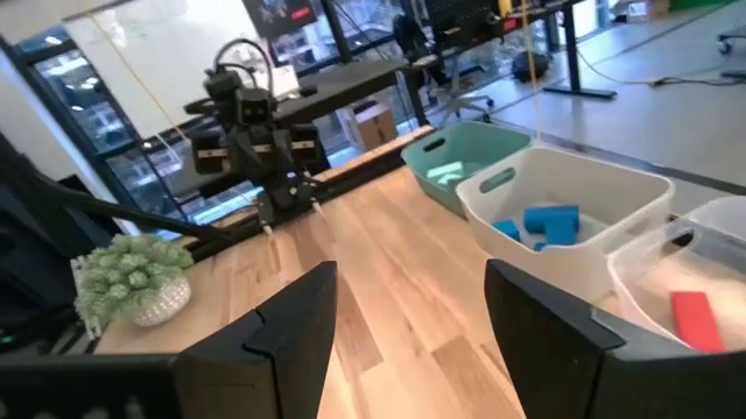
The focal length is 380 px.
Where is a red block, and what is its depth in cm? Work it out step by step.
Location: (697, 332)
Opposite edges: (677, 329), (712, 316)
Apparent size = √((712 − 677)² + (329 − 316)²) = 37 px
Physical size ≈ 2.9 cm
Distance from the camera = focal length × physical size ÷ apparent size = 380 × 2.9 ÷ 37 = 29.8 cm
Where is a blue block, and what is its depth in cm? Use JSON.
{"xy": [537, 214], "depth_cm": 45.6}
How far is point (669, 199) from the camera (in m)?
0.336
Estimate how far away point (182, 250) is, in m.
0.584
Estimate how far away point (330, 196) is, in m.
0.782
